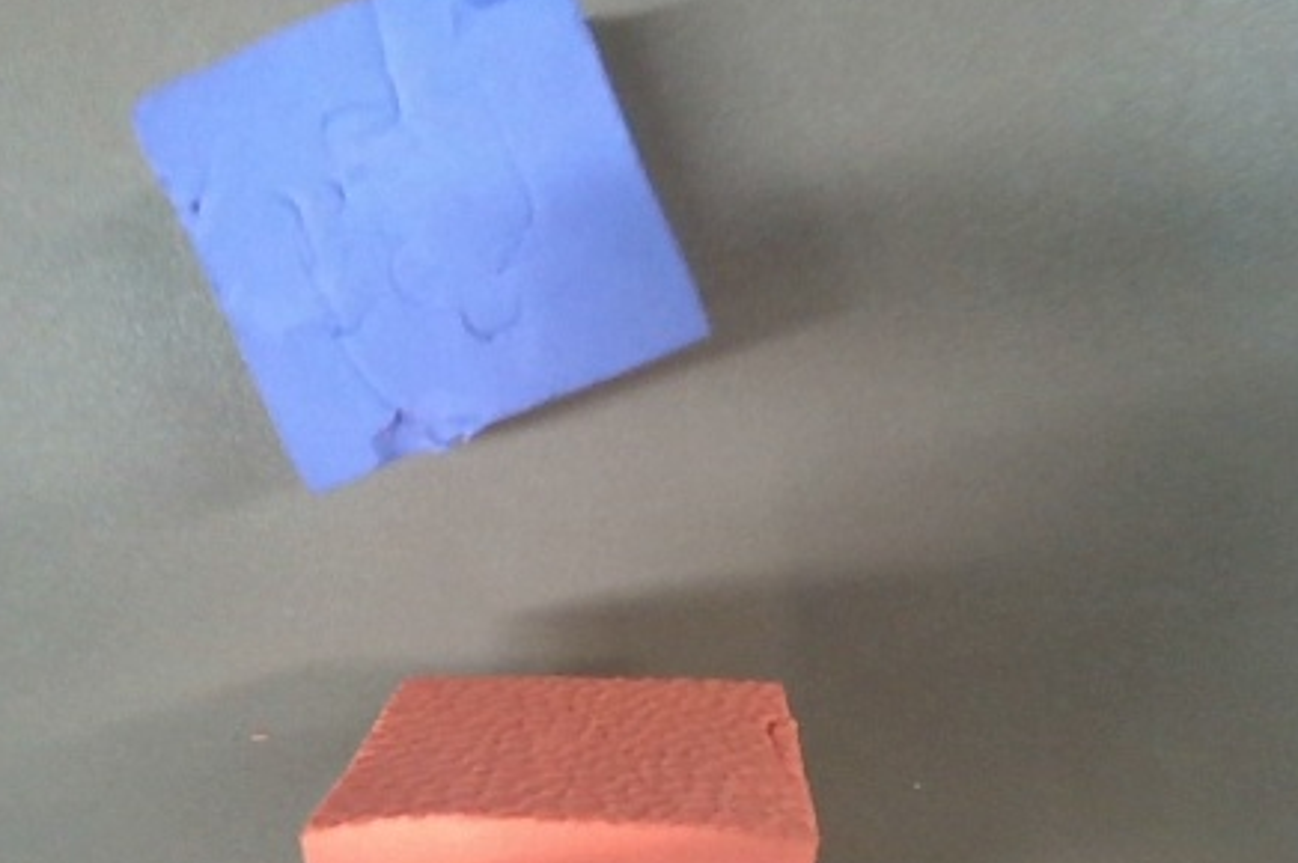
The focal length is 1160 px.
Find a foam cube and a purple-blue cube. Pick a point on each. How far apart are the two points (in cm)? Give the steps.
Foam cube: pixel (567, 831), depth: about 12.8 cm
Purple-blue cube: pixel (424, 197), depth: about 15.3 cm
Difference across the image: about 8.0 cm
Depth difference = 15.3 - 12.8 = 2.5 cm
Distance = sqrt(difference across the image^2 + depth difference^2) = sqrt(8.0^2 + 2.5^2) = 8.4 cm
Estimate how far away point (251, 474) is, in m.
0.221
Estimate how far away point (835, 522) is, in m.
0.223
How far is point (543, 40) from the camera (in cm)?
14.9
